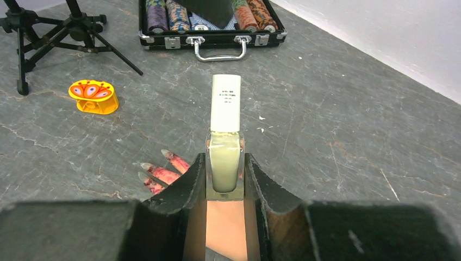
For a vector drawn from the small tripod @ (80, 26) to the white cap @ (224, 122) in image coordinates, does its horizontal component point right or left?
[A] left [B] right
B
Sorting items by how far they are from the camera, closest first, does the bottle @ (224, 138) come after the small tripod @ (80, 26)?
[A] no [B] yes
A
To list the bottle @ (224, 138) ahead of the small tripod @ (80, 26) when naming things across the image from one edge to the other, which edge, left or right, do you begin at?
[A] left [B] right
B
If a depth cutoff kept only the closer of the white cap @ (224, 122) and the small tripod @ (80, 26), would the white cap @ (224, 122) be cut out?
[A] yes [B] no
B
